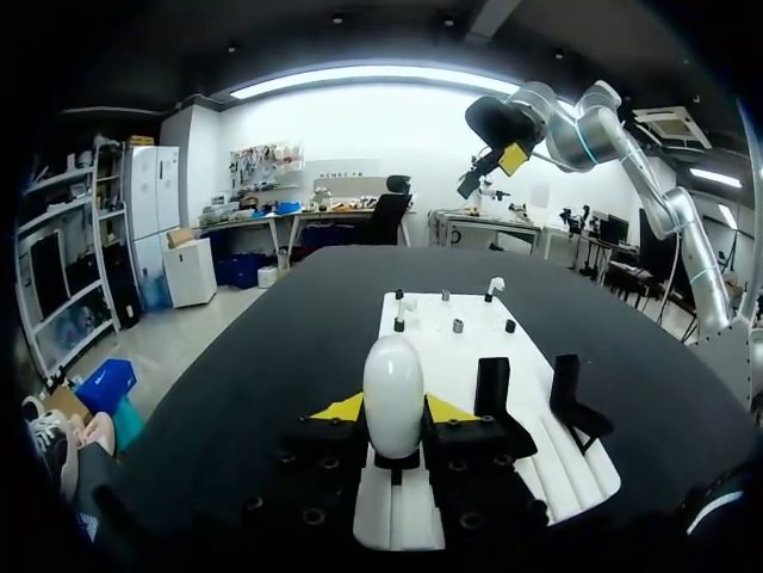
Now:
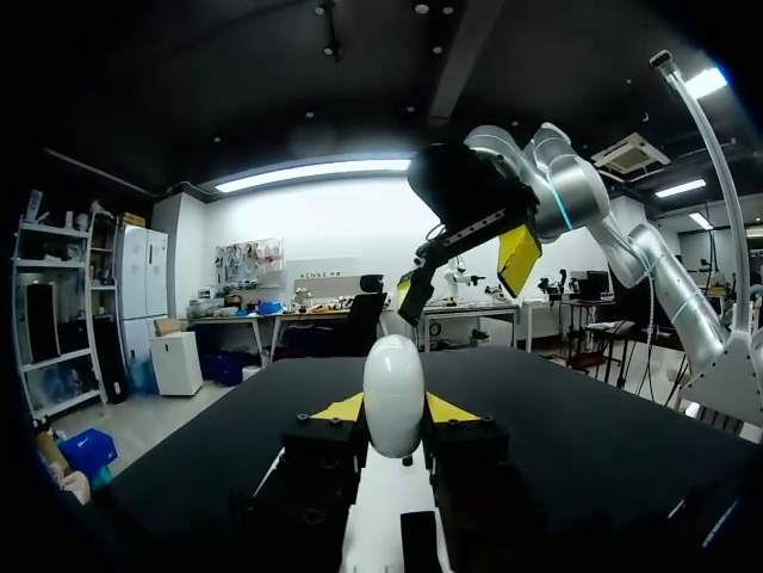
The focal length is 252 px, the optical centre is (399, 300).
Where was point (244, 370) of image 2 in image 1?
[260, 271]
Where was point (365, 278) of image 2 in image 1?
[392, 179]
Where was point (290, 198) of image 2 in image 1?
[312, 100]
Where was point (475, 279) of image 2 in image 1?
[500, 195]
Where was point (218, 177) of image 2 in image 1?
[233, 85]
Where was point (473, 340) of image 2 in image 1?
[492, 250]
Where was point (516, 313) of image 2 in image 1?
[537, 235]
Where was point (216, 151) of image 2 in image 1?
[230, 60]
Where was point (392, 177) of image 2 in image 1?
[427, 84]
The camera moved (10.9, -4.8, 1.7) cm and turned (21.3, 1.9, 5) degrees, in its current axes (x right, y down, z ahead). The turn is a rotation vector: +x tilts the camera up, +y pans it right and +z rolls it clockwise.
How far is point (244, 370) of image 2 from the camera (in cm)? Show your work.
In image 1: (260, 271)
Lens distortion: too large to triangulate
Depth by eye ≈ 225.1 cm
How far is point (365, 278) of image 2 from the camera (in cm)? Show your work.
In image 1: (392, 179)
Lens distortion: too large to triangulate
Depth by eye ≈ 207.2 cm
